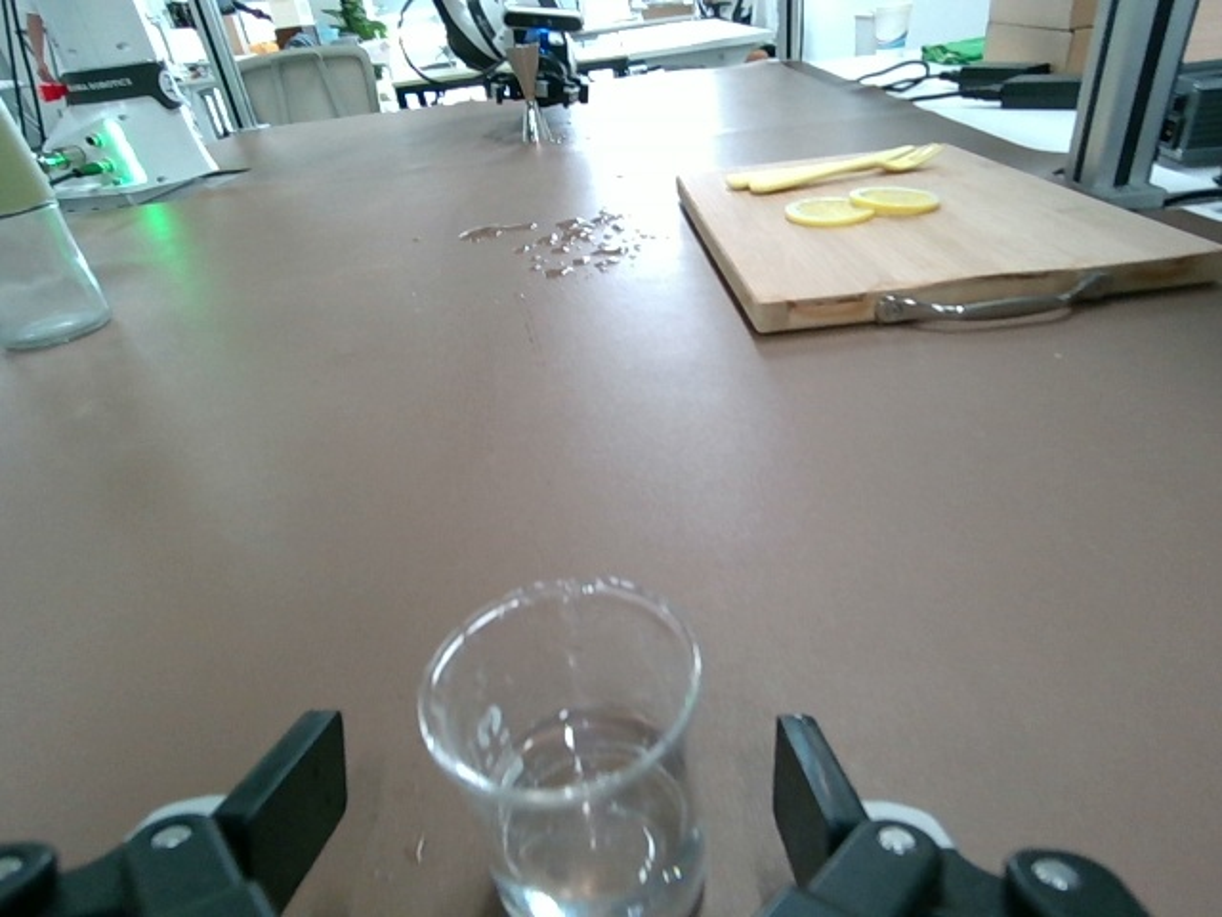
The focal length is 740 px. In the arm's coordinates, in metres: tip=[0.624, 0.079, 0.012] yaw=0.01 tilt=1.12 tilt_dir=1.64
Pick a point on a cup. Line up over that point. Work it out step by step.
Cup: pixel (558, 702)
Spot straight below the gripper: (579, 778)
Gap right in the picture ~ -0.006 m
Gap up in the picture ~ 0.023 m
Picture right, in the arm's axes = (cos(yaw), sin(yaw)) = (cos(0.01), sin(0.01)) = (1.000, 0.010)
Picture up, in the arm's axes = (-sin(yaw), cos(yaw)) = (-0.010, 1.000)
Move = gap right * picture right + gap up * picture up = -0.006 * (1.000, 0.010) + 0.023 * (-0.010, 1.000) = (-0.006, 0.023) m
Goal = tip + move = (0.624, 0.079) + (-0.006, 0.023) = (0.618, 0.102) m
Length of the move = sqrt((-0.006)**2 + 0.023**2) = 0.024 m
Lined up to begin with (within 0.02 m)? 0.024 >= 0.02, so no
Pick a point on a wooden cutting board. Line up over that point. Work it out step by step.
Wooden cutting board: pixel (1012, 234)
Spot straight below the gripper: (579, 778)
Gap right in the picture ~ 0.242 m
Gap up in the picture ~ 0.316 m
Picture right, in the arm's axes = (cos(yaw), sin(yaw)) = (cos(0.01), sin(0.01)) = (1.000, 0.010)
Picture up, in the arm's axes = (-sin(yaw), cos(yaw)) = (-0.010, 1.000)
Move = gap right * picture right + gap up * picture up = 0.242 * (1.000, 0.010) + 0.316 * (-0.010, 1.000) = (0.239, 0.318) m
Goal = tip + move = (0.624, 0.079) + (0.239, 0.318) = (0.863, 0.397) m
Length of the move = sqrt(0.239**2 + 0.318**2) = 0.398 m
Lined up to begin with (within 0.02 m)? 0.398 >= 0.02, so no
